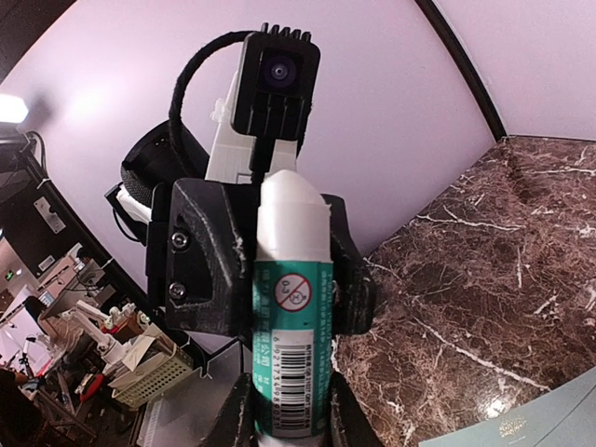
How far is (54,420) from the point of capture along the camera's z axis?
2098mm

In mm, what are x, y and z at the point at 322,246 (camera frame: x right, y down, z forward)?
(9, 6, 83)

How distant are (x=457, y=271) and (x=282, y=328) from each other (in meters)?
0.494

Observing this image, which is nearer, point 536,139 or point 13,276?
point 536,139

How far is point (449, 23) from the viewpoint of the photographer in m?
0.632

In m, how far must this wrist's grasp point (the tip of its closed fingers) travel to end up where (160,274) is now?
0.088

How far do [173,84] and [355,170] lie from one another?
44.7cm

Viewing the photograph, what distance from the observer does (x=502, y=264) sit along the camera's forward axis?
1.366 ft

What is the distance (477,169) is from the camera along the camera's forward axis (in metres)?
0.673

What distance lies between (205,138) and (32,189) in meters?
0.541

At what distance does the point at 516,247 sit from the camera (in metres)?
0.419

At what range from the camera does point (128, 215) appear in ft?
1.460

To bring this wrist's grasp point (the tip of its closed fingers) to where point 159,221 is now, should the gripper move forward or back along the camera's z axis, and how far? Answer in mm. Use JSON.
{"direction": "forward", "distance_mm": 54}

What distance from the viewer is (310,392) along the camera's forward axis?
0.074 m

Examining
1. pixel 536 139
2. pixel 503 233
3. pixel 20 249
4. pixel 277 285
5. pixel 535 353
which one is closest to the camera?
pixel 277 285

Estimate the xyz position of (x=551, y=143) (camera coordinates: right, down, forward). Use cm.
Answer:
(57.9, -17.7, 52.5)

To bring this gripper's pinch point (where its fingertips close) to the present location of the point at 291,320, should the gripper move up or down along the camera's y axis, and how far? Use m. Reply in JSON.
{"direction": "up", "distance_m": 0.028}

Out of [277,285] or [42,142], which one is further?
[42,142]

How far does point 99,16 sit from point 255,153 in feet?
2.363

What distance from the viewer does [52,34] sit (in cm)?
52.4

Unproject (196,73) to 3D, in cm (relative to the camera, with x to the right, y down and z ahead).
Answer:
(-19.7, -32.1, 61.0)

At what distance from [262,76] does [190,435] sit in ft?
2.216

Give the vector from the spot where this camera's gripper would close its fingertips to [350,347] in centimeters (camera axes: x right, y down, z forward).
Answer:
(10.3, 15.8, 41.4)

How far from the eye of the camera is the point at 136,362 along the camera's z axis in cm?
71.9

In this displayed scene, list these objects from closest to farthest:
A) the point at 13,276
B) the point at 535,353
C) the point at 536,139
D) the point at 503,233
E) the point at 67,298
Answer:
the point at 535,353, the point at 503,233, the point at 536,139, the point at 67,298, the point at 13,276

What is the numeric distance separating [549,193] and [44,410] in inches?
147.44
